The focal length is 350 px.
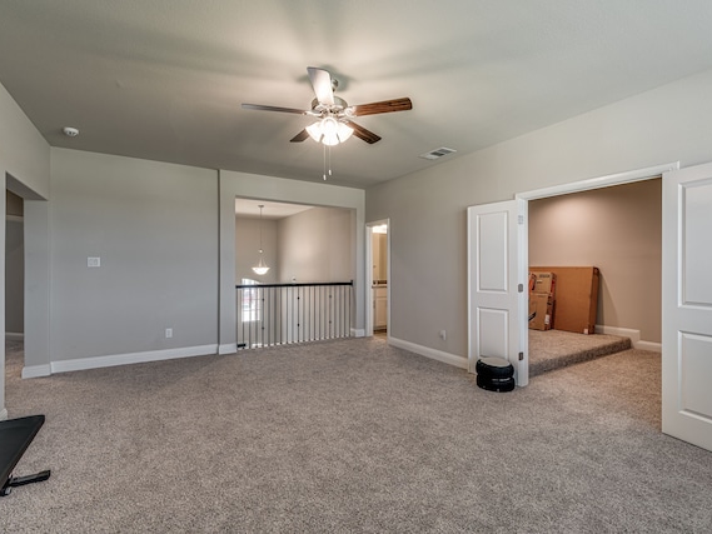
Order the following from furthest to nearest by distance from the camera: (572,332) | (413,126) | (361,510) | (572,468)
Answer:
(572,332)
(413,126)
(572,468)
(361,510)

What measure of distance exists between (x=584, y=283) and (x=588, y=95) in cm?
371

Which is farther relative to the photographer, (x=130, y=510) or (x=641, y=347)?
(x=641, y=347)

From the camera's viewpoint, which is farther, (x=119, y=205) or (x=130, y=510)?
(x=119, y=205)

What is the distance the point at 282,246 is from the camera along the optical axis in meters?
10.8

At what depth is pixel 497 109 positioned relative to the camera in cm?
312

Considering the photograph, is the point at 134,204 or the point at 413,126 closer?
the point at 413,126

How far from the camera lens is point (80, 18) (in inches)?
82.0

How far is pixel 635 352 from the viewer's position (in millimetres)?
4987

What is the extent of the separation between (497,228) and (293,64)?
265 cm

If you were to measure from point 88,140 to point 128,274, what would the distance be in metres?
1.66

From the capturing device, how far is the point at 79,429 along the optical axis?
112 inches

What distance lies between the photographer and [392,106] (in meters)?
2.45

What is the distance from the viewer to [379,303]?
743 cm

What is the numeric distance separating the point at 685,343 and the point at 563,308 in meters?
3.55

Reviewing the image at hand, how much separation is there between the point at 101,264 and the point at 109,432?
8.56 ft

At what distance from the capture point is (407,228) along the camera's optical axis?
5.40 m

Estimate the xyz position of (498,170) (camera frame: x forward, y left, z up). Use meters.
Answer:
(3.96, -1.62, 1.09)

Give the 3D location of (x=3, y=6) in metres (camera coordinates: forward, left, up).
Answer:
(2.01, 1.94, 1.43)

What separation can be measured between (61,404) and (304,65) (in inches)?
145

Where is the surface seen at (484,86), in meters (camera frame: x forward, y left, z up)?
(2.75, -1.02, 1.42)

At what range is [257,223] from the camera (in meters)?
10.9

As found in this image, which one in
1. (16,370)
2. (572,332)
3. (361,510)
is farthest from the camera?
(572,332)
